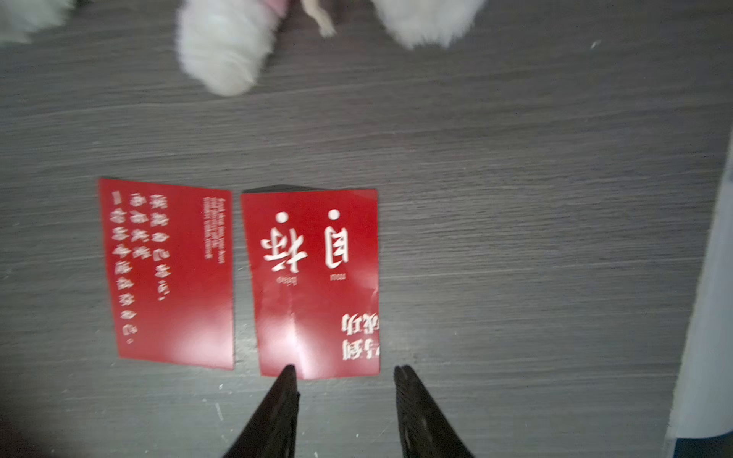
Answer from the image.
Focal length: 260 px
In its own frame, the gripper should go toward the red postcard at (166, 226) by 0.140 m to the left and 0.006 m up.
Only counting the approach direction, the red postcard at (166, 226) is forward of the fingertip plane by 0.107 m.
